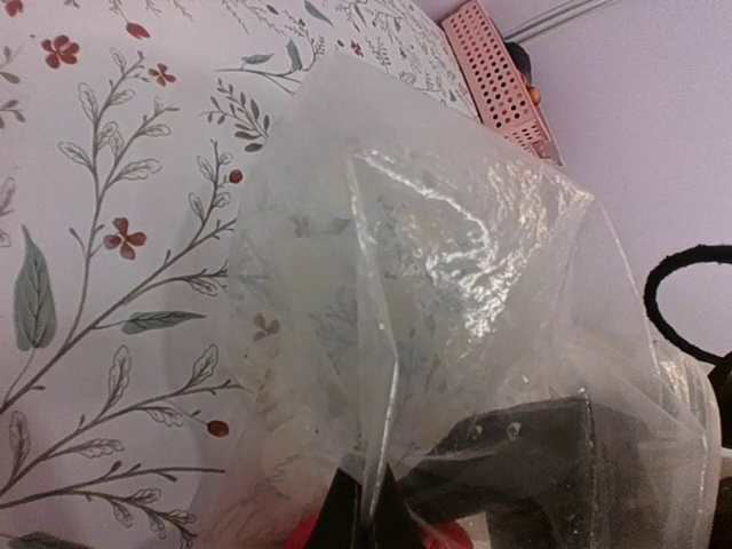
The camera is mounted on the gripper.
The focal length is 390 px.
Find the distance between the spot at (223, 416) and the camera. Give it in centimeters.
11.9 centimeters.
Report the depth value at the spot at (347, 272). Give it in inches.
7.3 inches.
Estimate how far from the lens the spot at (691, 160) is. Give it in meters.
0.517 meters.
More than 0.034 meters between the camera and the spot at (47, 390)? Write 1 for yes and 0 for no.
1
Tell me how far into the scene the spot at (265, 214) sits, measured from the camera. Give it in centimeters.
16.6 centimeters.
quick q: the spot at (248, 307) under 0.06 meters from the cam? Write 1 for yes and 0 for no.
0
